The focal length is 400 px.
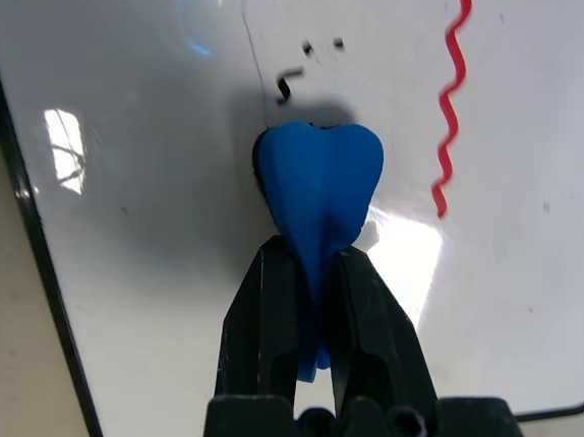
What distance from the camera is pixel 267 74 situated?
12.2 centimetres

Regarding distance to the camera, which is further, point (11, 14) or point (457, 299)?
point (457, 299)

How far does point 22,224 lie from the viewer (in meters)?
0.123

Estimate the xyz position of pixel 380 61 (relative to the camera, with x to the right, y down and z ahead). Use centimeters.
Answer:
(2.7, -4.9, 12.7)

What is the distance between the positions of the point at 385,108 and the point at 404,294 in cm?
7.1

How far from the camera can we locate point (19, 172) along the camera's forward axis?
119 millimetres

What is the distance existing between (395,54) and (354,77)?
0.048 ft

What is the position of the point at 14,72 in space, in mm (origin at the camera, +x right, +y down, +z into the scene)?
(-79, -42, 111)

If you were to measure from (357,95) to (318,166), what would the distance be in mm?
34

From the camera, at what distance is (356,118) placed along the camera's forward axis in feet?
0.431

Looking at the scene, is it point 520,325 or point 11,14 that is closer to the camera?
point 11,14

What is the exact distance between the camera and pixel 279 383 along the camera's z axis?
0.076 meters

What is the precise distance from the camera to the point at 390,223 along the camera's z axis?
0.145m

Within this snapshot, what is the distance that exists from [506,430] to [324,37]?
108 millimetres

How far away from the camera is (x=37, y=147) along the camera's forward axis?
118 millimetres

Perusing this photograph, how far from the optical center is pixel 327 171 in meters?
0.111

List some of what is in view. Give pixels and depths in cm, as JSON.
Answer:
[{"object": "bright blue oblong foam eraser", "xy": [319, 184], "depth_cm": 11.0}]
